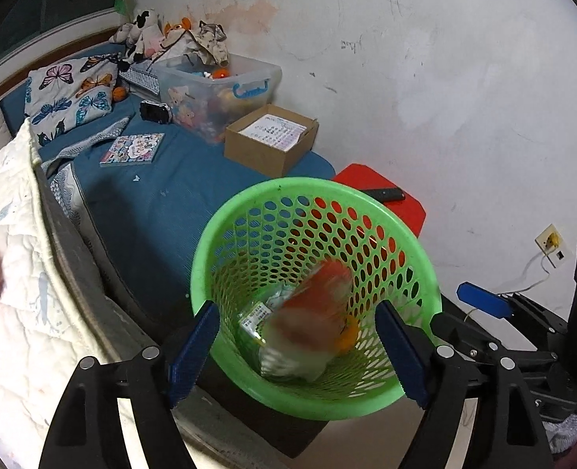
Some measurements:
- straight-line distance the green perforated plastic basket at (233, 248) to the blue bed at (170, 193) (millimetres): 425
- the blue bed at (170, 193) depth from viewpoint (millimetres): 599
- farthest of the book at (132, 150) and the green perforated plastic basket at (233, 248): book
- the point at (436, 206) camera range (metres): 0.680
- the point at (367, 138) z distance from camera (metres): 0.710
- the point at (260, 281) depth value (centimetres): 41.7
